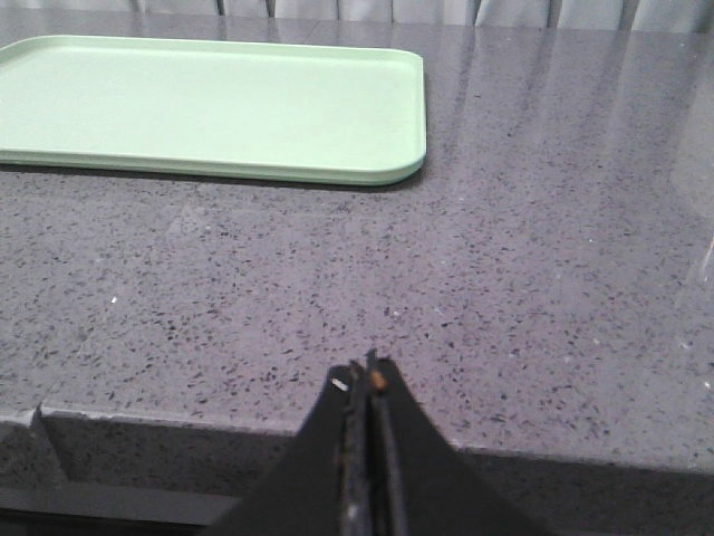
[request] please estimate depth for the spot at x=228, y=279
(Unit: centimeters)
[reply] 23.7 centimeters
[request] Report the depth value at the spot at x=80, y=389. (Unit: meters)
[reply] 0.185 meters
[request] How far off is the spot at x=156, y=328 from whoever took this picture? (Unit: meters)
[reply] 0.211 meters
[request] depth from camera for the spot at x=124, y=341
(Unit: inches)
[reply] 8.1 inches
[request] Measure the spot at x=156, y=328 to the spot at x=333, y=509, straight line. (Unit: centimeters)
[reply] 16.2 centimeters
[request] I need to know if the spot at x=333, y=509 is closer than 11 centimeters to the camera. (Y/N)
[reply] Y
